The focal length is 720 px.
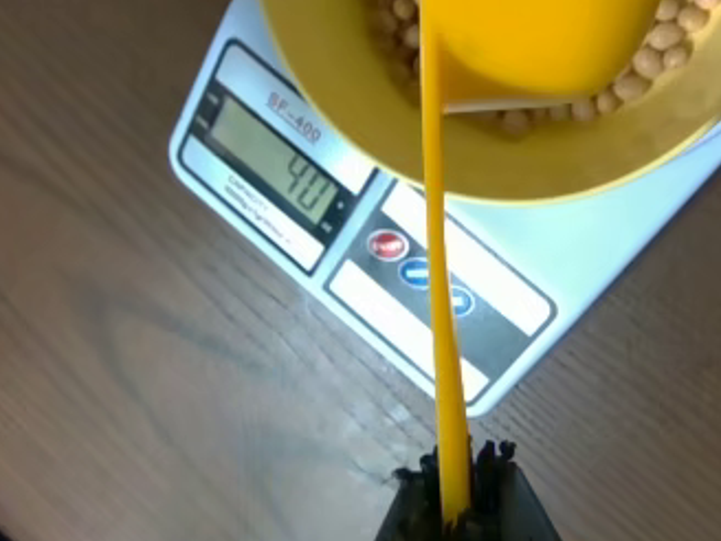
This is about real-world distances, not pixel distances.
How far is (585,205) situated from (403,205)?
0.06m

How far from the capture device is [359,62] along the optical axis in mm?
179

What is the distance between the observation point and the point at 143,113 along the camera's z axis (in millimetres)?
290

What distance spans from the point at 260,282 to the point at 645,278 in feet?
0.48

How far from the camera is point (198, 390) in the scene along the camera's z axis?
317 mm

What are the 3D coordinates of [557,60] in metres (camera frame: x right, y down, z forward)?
(0.031, -0.033, 0.110)

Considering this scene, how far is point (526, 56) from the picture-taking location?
10.9 cm

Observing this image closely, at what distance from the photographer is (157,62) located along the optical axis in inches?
11.05

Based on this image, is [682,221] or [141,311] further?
[141,311]

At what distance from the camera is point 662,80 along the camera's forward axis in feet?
0.55

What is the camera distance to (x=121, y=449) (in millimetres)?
346

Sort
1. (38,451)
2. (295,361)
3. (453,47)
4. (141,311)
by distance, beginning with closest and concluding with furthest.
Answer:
(453,47) < (295,361) < (141,311) < (38,451)

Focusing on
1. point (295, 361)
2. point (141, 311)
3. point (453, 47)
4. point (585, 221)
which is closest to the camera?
point (453, 47)

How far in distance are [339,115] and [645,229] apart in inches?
3.79

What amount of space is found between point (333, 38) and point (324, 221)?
0.272 feet

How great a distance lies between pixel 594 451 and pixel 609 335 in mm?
45

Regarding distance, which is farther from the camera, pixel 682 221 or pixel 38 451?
pixel 38 451

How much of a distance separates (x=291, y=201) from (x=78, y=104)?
0.11 meters

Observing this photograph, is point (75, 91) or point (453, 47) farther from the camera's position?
point (75, 91)

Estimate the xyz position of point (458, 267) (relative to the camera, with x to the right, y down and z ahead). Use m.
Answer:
(0.032, -0.001, 0.230)

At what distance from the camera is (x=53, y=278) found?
33.4 centimetres

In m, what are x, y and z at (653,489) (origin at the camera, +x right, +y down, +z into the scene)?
(0.104, 0.078, 0.243)

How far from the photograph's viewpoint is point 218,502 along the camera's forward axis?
330 mm
